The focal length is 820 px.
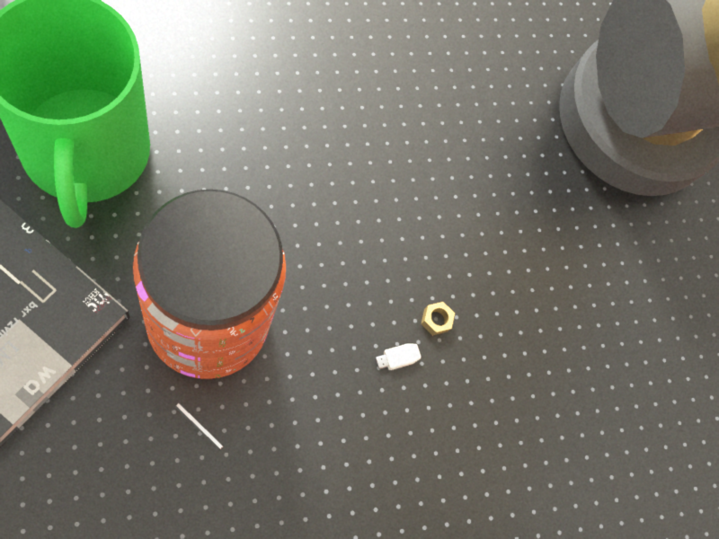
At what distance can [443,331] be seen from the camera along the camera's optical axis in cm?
55.9

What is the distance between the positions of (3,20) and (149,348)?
0.212 m

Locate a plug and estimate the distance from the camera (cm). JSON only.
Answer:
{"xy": [398, 357], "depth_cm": 54.8}

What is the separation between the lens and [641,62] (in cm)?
54.3

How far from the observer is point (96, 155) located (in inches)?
19.26

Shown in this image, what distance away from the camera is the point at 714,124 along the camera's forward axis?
55.5 cm

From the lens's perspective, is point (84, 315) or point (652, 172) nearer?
point (84, 315)

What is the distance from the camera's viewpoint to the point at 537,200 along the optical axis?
0.612 metres

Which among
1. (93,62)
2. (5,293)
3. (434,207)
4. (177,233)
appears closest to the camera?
(177,233)

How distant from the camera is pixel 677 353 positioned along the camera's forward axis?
595 mm

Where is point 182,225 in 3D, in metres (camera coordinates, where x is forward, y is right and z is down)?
(0.413, -0.089, -0.023)

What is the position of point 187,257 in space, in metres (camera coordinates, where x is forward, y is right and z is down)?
(0.409, -0.086, -0.006)

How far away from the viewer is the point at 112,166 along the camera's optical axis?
51.3 centimetres

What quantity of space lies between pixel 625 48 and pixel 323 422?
32.4 centimetres

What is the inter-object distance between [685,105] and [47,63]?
0.408 m

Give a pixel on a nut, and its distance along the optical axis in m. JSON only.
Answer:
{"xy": [446, 314], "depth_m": 0.564}

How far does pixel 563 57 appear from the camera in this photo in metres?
0.658

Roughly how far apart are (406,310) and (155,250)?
21.2cm

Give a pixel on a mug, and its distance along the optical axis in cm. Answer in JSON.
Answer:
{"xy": [68, 83], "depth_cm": 55.6}
